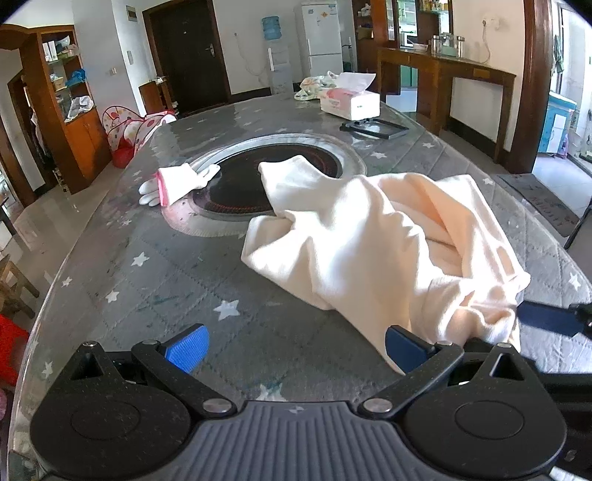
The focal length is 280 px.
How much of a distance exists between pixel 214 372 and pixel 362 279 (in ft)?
0.442

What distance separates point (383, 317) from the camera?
0.184m

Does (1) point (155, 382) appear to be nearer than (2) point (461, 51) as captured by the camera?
Yes

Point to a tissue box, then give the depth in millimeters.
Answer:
(349, 101), 501 millimeters

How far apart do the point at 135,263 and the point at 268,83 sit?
4.255 metres

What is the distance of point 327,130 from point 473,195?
331mm

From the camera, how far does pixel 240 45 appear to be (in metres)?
3.096

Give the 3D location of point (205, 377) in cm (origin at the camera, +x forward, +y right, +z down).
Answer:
(18.9, -7.1, 9.0)

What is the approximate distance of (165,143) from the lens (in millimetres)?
629

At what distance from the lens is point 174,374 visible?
0.071 m

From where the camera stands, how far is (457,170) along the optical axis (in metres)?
0.360

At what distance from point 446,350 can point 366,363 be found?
0.353 ft

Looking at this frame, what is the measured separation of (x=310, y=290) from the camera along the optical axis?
218mm

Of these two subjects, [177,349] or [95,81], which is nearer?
[177,349]

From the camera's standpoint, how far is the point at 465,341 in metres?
0.150

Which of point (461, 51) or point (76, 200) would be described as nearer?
point (461, 51)

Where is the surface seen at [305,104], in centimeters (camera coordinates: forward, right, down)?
(68.4, 2.0, -43.7)

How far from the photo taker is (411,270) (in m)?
0.180
